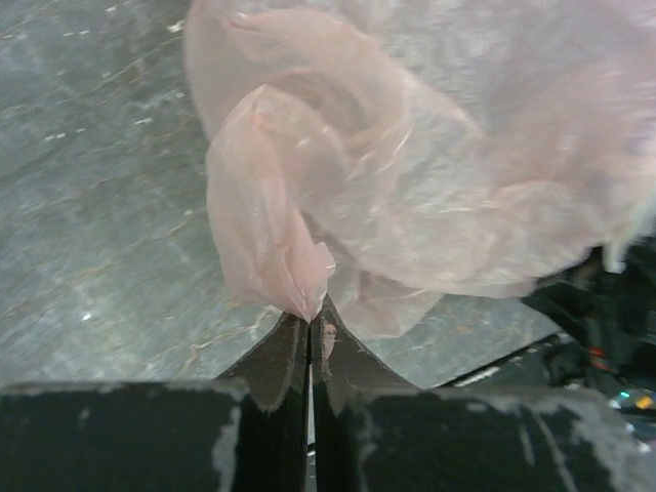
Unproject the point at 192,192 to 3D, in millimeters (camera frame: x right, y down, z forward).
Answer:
(-105, -42, 339)

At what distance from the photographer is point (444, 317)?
1.326ft

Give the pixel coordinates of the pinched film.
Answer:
(312, 297)

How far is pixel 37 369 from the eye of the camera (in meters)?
0.309

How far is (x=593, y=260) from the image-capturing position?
10.72 inches

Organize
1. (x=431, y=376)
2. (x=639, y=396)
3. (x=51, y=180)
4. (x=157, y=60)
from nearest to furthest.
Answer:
(x=51, y=180)
(x=157, y=60)
(x=431, y=376)
(x=639, y=396)

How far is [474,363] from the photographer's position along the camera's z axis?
1.358 feet

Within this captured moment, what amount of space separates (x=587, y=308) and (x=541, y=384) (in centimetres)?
17.5

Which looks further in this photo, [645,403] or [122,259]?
[645,403]

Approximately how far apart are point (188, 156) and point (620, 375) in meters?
0.457

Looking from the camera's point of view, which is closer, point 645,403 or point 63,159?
point 63,159

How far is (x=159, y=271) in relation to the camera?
0.333 meters

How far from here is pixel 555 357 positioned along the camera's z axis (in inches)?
17.02

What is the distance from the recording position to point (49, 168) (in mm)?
310

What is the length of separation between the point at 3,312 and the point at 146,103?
0.594 feet

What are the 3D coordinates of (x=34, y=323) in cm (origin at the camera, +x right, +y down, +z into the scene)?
(-21.0, 5.5, 30.9)

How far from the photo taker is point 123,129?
0.325 m

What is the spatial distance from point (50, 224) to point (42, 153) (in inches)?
2.03
